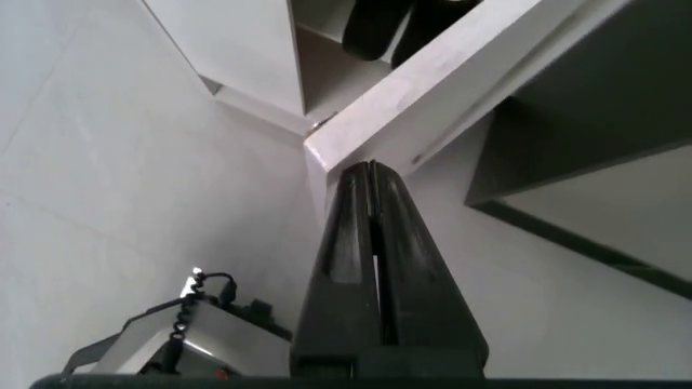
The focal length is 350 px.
- farther from camera (the surface at (x=24, y=102) vs the surface at (x=368, y=31)): the surface at (x=24, y=102)
- the surface at (x=76, y=118) observed depth: 88 cm
- the surface at (x=44, y=334) range from camera: 88 cm
- the surface at (x=368, y=31) distance from the surface at (x=132, y=115): 65 cm
- the surface at (x=36, y=304) range from camera: 89 cm
- estimated depth of the surface at (x=132, y=115): 88 cm
